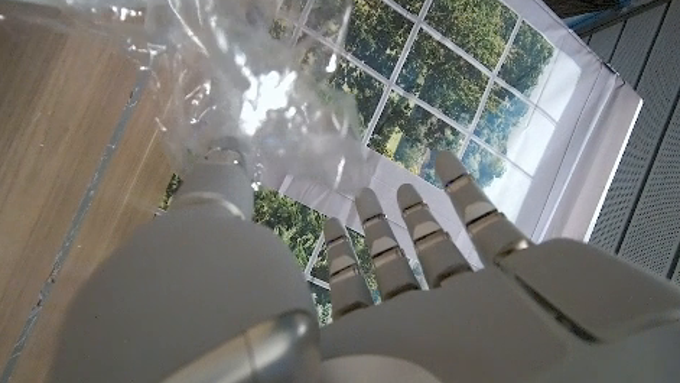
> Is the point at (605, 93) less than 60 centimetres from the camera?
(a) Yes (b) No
(b) No
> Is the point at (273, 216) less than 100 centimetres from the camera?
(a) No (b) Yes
(b) Yes
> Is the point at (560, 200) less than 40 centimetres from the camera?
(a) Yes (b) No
(b) No
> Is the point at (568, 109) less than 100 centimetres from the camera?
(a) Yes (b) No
(a) Yes
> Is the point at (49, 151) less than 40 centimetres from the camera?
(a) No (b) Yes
(b) Yes
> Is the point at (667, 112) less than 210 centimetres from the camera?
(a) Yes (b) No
(a) Yes
